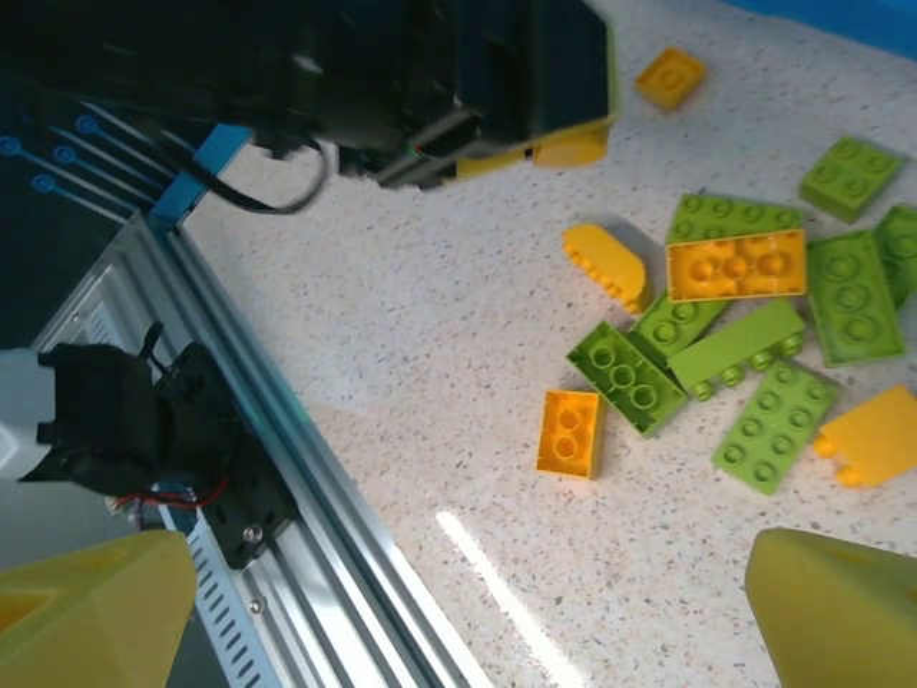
[request] If only the gripper can be moved, which way, left or right, should it go in the camera image to line up with the lime green lego at x=778, y=422?
[reply] right
[request] If a printer prints this photo starting from its top edge, which of the lime green lego at x=778, y=422 or the orange lego at x=752, y=265 gets printed first?
[reply] the orange lego
